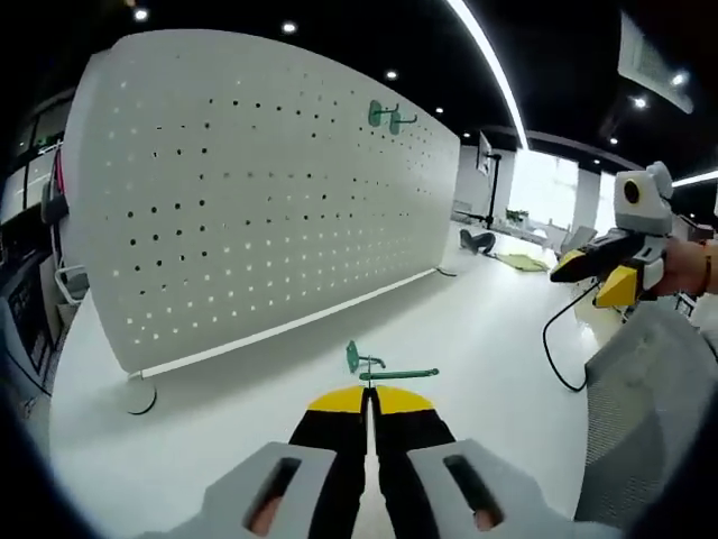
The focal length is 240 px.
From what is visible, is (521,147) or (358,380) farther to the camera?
(521,147)

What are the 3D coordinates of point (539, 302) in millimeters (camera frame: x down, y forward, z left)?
(71, 491, -451)

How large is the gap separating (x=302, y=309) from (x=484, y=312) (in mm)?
340

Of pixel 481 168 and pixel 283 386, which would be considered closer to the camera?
pixel 283 386

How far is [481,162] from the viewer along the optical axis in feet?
5.890

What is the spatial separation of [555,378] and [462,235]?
0.741m

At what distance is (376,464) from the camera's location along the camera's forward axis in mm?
149

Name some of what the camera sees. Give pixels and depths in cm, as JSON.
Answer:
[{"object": "pegboard", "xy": [247, 191], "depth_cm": 21.5}, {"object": "table", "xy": [471, 326], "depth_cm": 37.1}]

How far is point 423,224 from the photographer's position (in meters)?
0.506

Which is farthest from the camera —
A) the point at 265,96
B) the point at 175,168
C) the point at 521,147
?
the point at 521,147

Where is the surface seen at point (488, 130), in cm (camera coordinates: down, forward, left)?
(-329.8, 413.4, -282.6)

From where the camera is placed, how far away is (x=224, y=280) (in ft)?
0.748

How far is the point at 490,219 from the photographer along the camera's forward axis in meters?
1.974

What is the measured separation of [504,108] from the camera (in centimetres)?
291.0

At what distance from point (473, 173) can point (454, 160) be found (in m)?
5.121

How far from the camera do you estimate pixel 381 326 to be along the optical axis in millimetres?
354

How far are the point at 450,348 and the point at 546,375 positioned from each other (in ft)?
0.532

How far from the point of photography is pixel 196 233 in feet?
0.619
